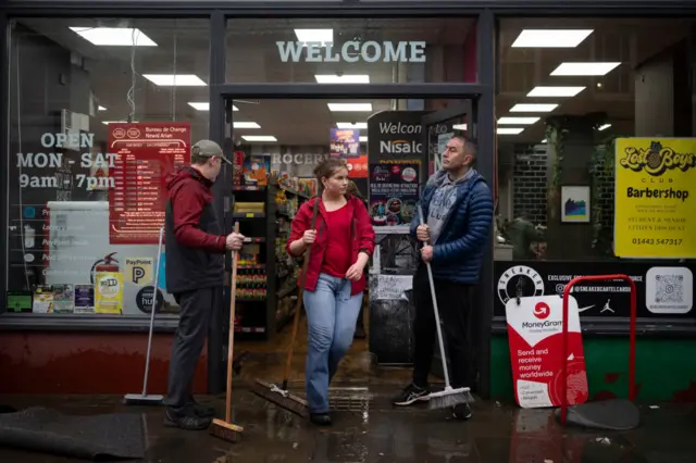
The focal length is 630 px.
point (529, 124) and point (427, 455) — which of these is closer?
point (427, 455)

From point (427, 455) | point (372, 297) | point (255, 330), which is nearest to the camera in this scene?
point (427, 455)

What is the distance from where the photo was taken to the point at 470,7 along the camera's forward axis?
534 cm

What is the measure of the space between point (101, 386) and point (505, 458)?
3339 millimetres

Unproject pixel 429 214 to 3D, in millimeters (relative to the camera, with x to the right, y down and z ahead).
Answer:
(644, -134, 5043)

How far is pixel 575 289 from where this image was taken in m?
5.38

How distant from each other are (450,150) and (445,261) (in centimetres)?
84

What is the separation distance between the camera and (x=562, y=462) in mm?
3957

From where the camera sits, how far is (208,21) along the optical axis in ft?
18.0

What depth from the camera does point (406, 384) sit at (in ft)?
18.9

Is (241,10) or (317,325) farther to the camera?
(241,10)

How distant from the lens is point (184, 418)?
14.9 feet

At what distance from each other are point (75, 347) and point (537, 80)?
15.4ft

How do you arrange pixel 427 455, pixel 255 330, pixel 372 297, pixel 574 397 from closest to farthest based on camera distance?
pixel 427 455 < pixel 574 397 < pixel 372 297 < pixel 255 330

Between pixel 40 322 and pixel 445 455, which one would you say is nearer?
pixel 445 455

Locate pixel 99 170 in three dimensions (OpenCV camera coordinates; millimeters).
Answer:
(-2188, -541, 5582)

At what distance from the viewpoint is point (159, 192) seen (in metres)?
5.49

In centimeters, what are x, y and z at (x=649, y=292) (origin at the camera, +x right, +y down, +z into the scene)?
(256, 52, 538)

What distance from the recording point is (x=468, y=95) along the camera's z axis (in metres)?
5.33

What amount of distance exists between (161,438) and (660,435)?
3.48 m

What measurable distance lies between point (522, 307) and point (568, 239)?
0.94 meters

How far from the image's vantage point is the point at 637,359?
17.1 ft

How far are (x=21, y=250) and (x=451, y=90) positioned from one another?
3991 millimetres
